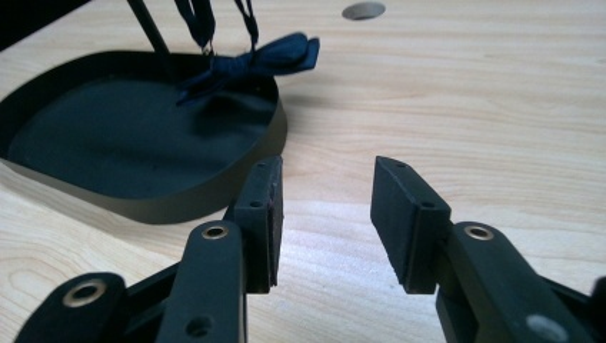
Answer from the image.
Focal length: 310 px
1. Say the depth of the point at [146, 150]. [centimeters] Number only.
25.5
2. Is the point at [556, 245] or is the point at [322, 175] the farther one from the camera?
point at [322, 175]
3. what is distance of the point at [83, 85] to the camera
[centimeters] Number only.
35.0
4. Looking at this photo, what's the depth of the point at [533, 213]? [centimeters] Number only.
16.7
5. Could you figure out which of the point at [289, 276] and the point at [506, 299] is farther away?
point at [289, 276]
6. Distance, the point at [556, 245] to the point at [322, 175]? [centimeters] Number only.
13.1
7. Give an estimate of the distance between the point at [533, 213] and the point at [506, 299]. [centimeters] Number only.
14.8
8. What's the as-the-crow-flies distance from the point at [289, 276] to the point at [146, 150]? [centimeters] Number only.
16.7
